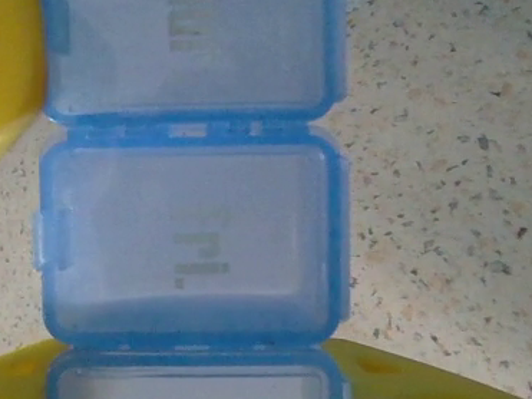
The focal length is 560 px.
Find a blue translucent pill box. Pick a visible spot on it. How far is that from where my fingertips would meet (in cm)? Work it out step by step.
Where the fingertips would meet: at (198, 369), depth ≈ 9.3 cm
Blue translucent pill box: at (192, 259), depth ≈ 7.1 cm
Forward = object depth - fingertip depth = 7.1 - 9.3 = -2.2 cm
Right of the fingertips ≈ -0.1 cm
Down from the fingertips ≈ -2.2 cm
Distance = sqrt(forward^2 + right^2 + down^2) = sqrt((-2.2)^2 + (-0.1)^2 + (-2.2)^2) = 3.1 cm
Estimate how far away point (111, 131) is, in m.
0.07
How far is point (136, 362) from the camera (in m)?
0.07
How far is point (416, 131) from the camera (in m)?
0.19
